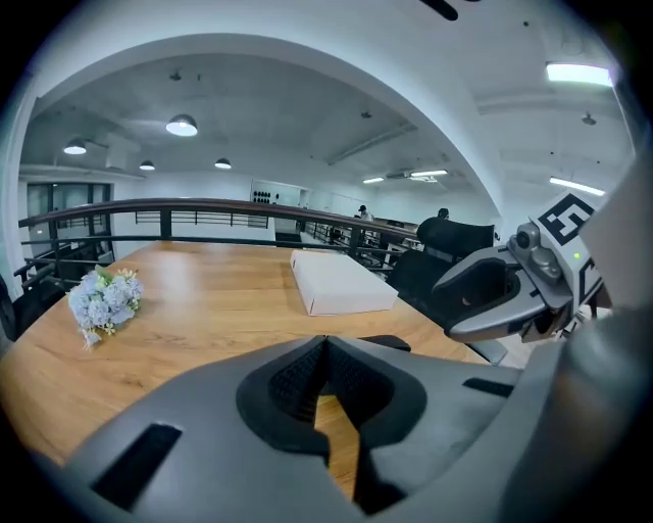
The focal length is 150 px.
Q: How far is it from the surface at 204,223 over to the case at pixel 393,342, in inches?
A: 231 in
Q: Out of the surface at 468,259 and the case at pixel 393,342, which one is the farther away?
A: the case at pixel 393,342
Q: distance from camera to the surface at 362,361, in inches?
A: 3 in
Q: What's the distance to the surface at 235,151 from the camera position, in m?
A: 3.69 m
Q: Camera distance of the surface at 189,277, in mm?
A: 353 mm
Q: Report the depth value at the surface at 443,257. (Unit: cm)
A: 59 cm
